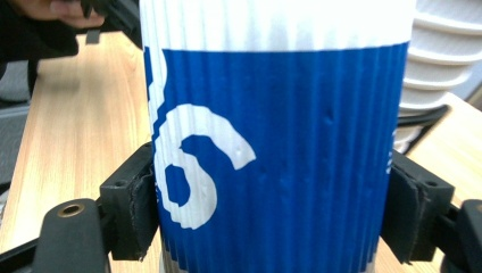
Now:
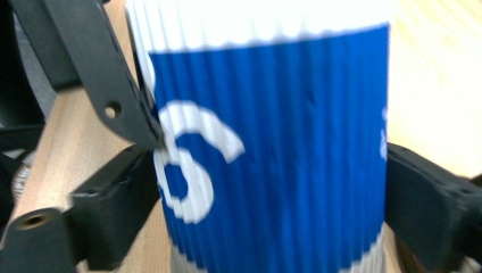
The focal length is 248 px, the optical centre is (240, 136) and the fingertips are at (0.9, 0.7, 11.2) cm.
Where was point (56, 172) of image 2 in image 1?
[29, 191]
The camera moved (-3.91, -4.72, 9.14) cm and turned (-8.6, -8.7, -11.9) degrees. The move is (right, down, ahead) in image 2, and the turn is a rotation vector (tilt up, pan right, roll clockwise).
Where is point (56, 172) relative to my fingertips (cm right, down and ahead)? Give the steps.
Match in image 1: (29, 191)
Lens distortion: small
Corrected for the turn = (29, 191) rotated by (8.6, 8.7, 11.9) degrees = (86, 114)
Shift in y = 114 - 172 = -58 px
Pixels from centre = 114 - 136 = -22 px
Depth = (focal length * move down - pixels from centre * move ahead) / shift = (248 * (-4.72) - (-22) * 9.14) / (-58) = (-1170.56 - (-201.08)) / (-58) = -969.48 / (-58) = 16.7 cm
Right of the camera ≈ -12.6 cm
Down from the camera ≈ 2.5 cm
Offset = (right, down, depth) - fingertips = (-12.6, 2.5, 16.7) - (0.9, 0.7, 11.2) = (-13.5, 1.8, 5.5) cm
Between the fingers? no
